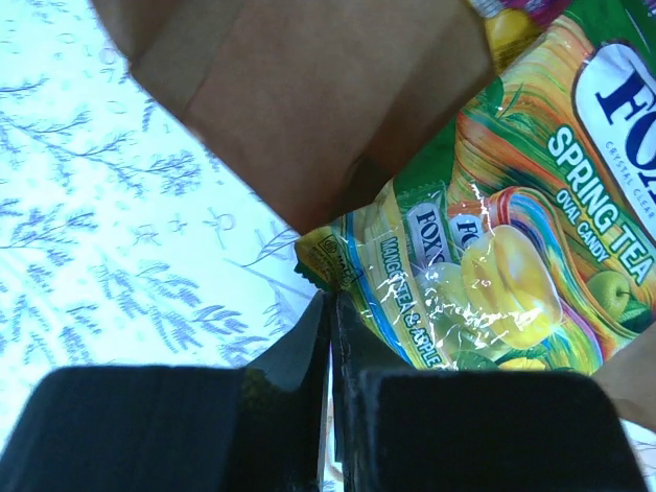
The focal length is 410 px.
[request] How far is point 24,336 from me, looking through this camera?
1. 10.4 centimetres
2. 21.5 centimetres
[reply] 2
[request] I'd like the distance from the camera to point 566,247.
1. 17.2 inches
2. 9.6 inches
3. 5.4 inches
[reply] 3
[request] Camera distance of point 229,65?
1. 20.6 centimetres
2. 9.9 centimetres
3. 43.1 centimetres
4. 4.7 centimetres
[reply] 1
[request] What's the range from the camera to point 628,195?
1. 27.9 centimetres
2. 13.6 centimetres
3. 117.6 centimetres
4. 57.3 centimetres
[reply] 2
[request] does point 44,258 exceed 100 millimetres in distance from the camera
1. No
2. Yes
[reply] 2
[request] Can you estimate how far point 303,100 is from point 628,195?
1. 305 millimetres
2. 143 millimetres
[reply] 2
